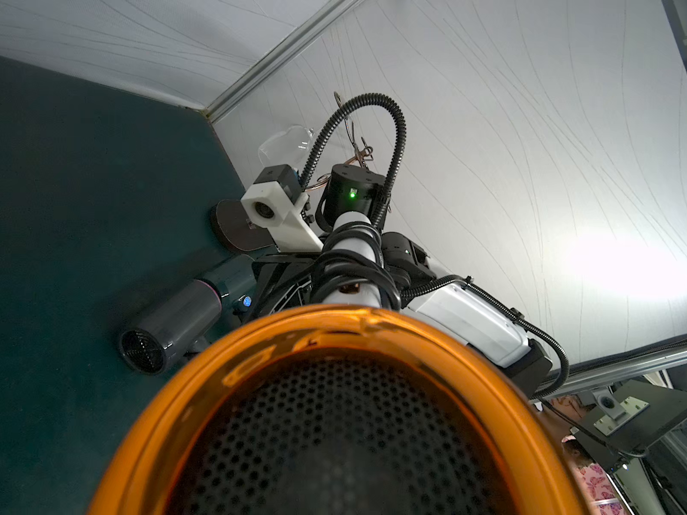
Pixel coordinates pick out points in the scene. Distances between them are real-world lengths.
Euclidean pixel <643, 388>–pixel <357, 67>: 1016 mm.
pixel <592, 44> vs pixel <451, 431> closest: Pixel <451, 431>.
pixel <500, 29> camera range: 609 mm.
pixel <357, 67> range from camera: 682 mm.
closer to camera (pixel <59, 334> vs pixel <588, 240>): Pixel <59, 334>.
